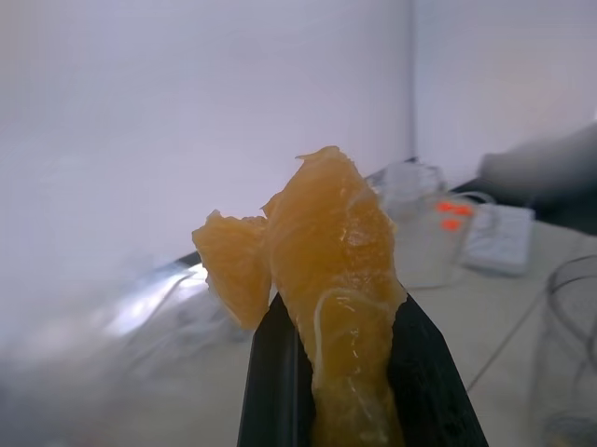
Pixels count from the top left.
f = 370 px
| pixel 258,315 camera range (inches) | 3.4 |
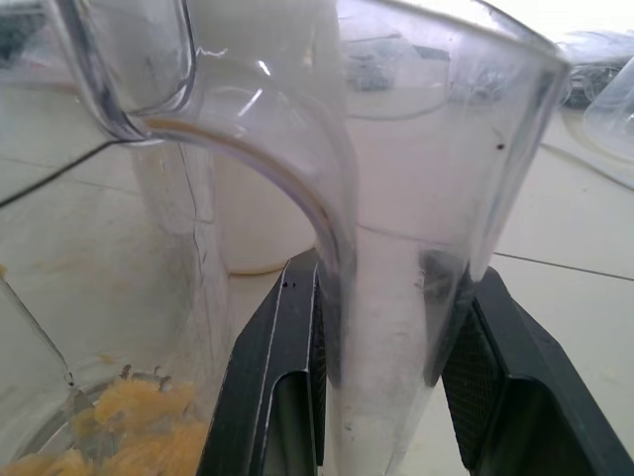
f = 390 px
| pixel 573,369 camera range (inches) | 2.4 |
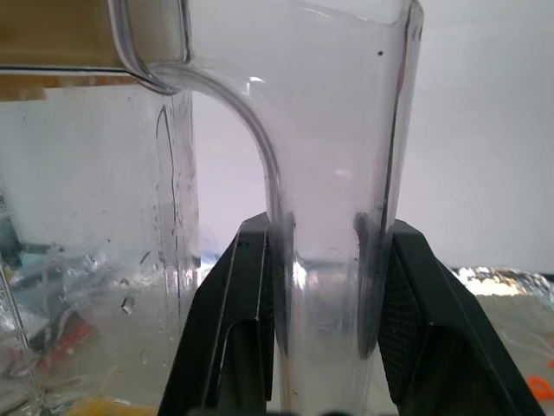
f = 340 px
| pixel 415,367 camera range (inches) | 2.5 |
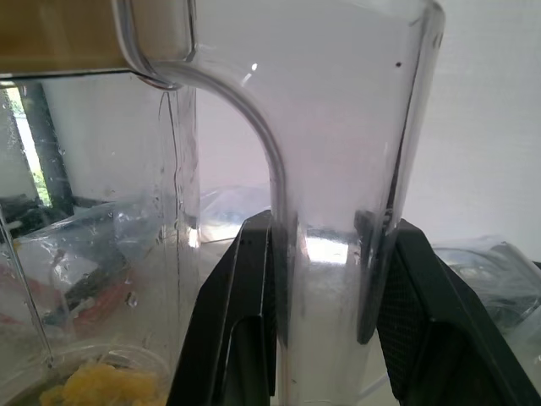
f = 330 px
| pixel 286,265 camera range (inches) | 3.0 |
